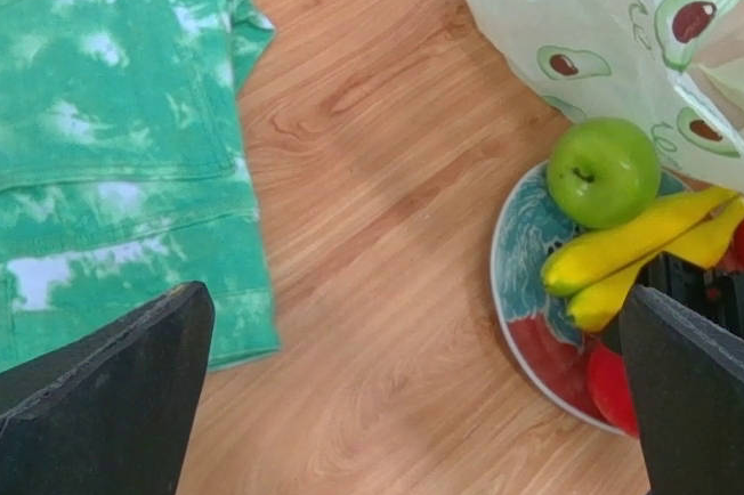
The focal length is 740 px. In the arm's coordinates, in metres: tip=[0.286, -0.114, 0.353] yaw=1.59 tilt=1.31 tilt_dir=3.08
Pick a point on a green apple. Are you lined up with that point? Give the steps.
Green apple: at (603, 169)
Spot straight below the gripper: (264, 465)
Offset right in the picture ≈ 0.202 m
Offset up in the picture ≈ 0.189 m
Picture right, in the arm's axes = (cos(yaw), sin(yaw)) = (cos(1.59), sin(1.59)) = (-0.019, 1.000)
Picture up, in the arm's axes = (-sin(yaw), cos(yaw)) = (-1.000, -0.019)
Move = offset right × picture right + offset up × picture up = 0.202 × (-0.019, 1.000) + 0.189 × (-1.000, -0.019) = (-0.193, 0.198) m
Target = tip + move = (0.286, -0.114) + (-0.193, 0.198) = (0.093, 0.084) m
Length of the move = √((-0.193)² + 0.198²) = 0.277 m
Lined up (within 0.02 m)? 0.277 ≥ 0.02, so no
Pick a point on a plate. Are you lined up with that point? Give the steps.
Plate: at (522, 310)
Spot straight below the gripper: (264, 465)
Offset right in the picture ≈ 0.169 m
Offset up in the picture ≈ 0.108 m
Picture right, in the arm's axes = (cos(yaw), sin(yaw)) = (cos(1.59), sin(1.59)) = (-0.019, 1.000)
Picture up, in the arm's axes = (-sin(yaw), cos(yaw)) = (-1.000, -0.019)
Move = offset right × picture right + offset up × picture up = 0.169 × (-0.019, 1.000) + 0.108 × (-1.000, -0.019) = (-0.111, 0.167) m
Target = tip + move = (0.286, -0.114) + (-0.111, 0.167) = (0.175, 0.053) m
Length of the move = √((-0.111)² + 0.167²) = 0.201 m
Lined up (within 0.02 m)? 0.201 ≥ 0.02, so no
